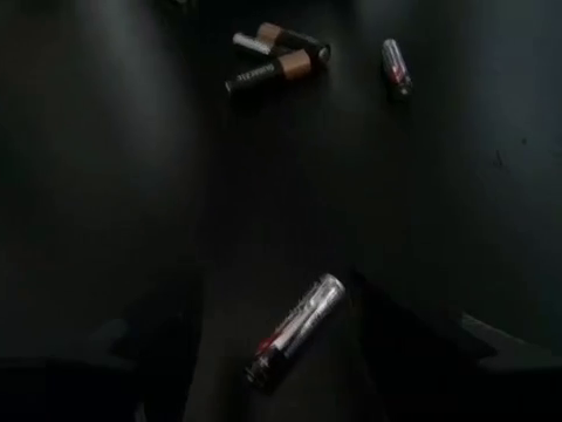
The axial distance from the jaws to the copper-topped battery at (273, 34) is 16.1 cm.
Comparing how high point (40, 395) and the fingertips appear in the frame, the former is lower.
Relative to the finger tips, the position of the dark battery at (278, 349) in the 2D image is lower.
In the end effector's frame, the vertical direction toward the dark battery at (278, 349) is down.
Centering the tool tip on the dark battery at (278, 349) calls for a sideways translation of 0.3 cm right.
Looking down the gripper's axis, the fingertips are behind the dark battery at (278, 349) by 0.9 cm.
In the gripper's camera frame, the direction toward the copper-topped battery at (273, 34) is up.
